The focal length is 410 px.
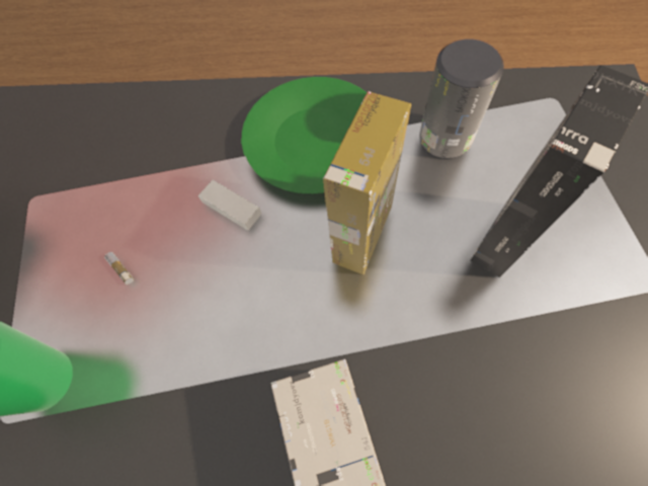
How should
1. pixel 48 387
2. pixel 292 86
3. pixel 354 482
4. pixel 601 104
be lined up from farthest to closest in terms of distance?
pixel 292 86 > pixel 48 387 > pixel 354 482 > pixel 601 104

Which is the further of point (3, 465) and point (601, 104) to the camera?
point (3, 465)

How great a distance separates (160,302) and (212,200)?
5.04 inches

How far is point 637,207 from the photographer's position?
0.464 m

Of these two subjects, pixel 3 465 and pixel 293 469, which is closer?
pixel 293 469

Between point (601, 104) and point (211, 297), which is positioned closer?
point (601, 104)

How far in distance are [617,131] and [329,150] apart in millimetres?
312

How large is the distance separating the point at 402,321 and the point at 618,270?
0.236 metres

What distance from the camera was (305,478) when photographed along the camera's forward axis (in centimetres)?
30.7

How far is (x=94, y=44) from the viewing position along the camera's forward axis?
1.521 metres

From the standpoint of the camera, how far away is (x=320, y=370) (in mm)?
338

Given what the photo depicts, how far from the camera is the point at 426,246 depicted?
45.8 cm

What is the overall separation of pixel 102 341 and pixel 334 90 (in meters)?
0.410

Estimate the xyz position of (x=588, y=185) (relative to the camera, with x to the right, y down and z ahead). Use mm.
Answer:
(177, -38, 273)

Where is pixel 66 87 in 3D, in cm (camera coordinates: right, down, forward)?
(-37.5, -22.6, 59.6)

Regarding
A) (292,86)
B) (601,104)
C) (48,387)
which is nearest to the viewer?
(601,104)

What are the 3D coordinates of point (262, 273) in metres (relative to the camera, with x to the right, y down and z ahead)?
(-0.068, 0.034, 0.456)

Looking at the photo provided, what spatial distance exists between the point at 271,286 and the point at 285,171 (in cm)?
14.4

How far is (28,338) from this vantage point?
372 mm

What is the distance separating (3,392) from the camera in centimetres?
33.0

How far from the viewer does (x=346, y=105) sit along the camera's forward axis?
0.537 meters

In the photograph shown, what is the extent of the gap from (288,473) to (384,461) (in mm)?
89

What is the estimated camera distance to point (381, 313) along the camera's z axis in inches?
16.93
